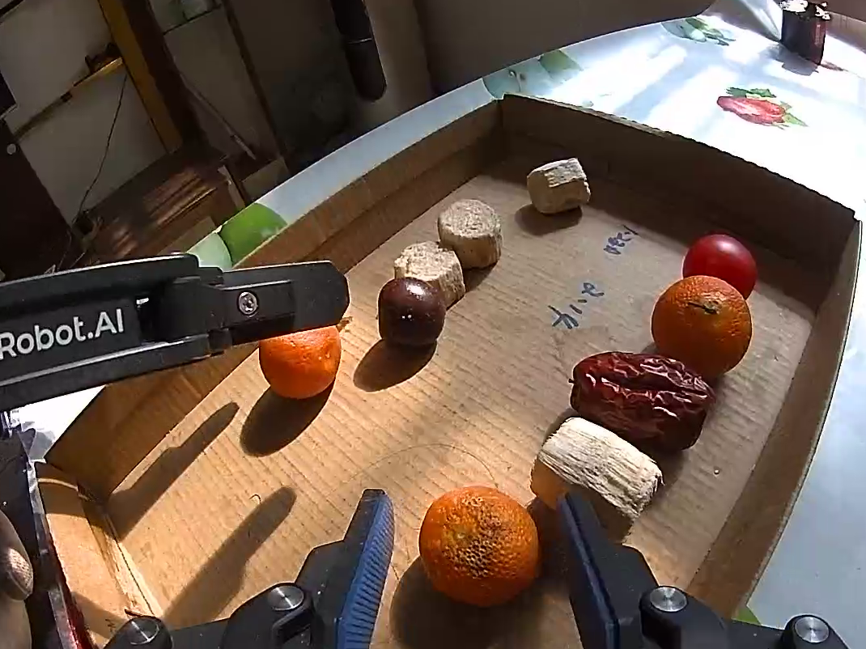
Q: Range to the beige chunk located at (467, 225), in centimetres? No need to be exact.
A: 20
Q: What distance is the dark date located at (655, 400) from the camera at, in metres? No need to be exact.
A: 0.14
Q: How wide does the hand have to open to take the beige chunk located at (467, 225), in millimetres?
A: 25
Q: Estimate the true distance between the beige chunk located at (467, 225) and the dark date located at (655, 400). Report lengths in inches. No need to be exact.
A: 4
